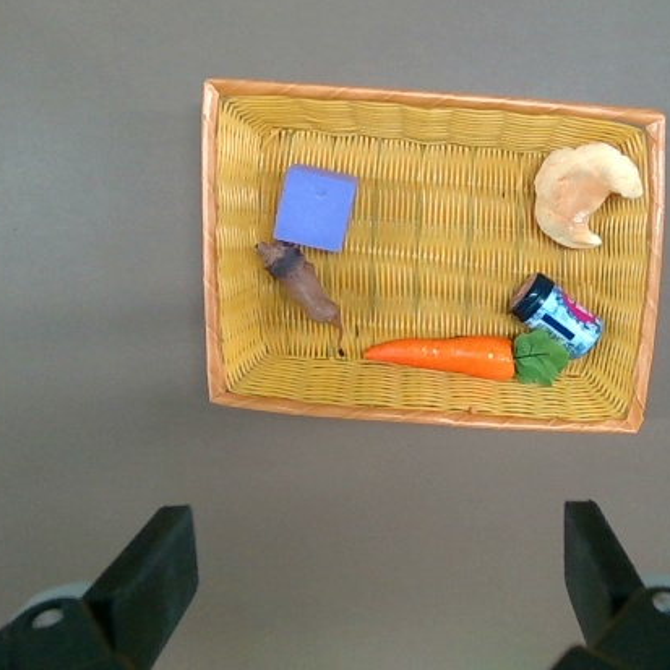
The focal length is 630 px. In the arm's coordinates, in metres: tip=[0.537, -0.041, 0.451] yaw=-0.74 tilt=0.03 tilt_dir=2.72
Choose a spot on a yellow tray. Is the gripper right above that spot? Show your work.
Yellow tray: at (226, 249)
Where the gripper would land: (419, 287)
Gap right in the picture ≈ -0.168 m
Gap up in the picture ≈ 0.043 m
Picture right, in the arm's axes = (cos(yaw), sin(yaw)) = (cos(-0.74), sin(-0.74)) = (0.738, -0.674)
Picture up, in the arm's axes = (-sin(yaw), cos(yaw)) = (0.674, 0.738)
Move = gap right × picture right + gap up × picture up = -0.168 × (0.738, -0.674) + 0.043 × (0.674, 0.738) = (-0.095, 0.145) m
New position = tip + move = (0.537, -0.041) + (-0.095, 0.145) = (0.442, 0.104) m
Distance to move = √((-0.095)² + 0.145²) = 0.173 m
Lined up (within 0.02 m)? 0.173 ≥ 0.02, so no
